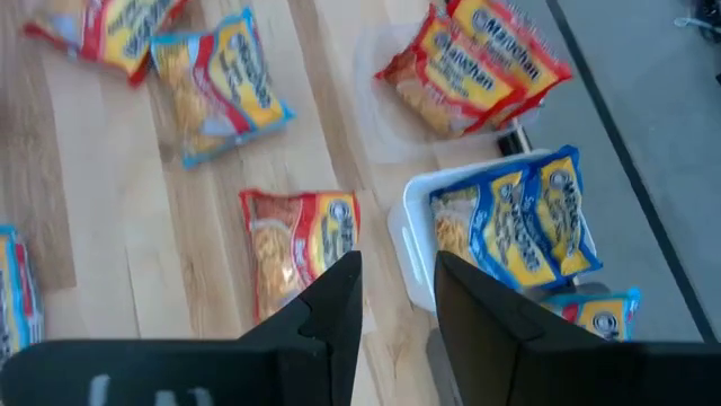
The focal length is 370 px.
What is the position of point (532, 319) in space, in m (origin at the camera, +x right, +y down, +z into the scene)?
(0.030, 0.020, 0.064)

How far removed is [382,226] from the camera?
0.417 meters

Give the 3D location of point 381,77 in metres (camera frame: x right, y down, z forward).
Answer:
(0.023, -0.162, 0.459)

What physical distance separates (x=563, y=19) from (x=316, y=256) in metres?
2.007

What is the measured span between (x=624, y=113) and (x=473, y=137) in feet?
5.542

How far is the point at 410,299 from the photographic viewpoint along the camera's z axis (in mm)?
401

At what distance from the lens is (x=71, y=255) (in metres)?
0.333

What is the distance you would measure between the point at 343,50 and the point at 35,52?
328mm

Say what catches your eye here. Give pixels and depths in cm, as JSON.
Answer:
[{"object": "white bin", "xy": [411, 244], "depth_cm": 35.6}]

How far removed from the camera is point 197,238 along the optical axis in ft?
1.195

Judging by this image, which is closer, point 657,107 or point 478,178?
point 478,178

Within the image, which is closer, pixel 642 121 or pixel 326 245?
pixel 326 245

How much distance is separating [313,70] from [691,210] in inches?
77.79

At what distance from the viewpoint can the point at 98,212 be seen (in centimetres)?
34.7

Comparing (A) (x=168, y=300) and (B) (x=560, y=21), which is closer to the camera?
(A) (x=168, y=300)

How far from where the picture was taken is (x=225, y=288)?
1.180ft

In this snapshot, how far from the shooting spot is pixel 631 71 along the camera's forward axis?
70.52 inches

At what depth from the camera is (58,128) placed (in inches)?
14.03
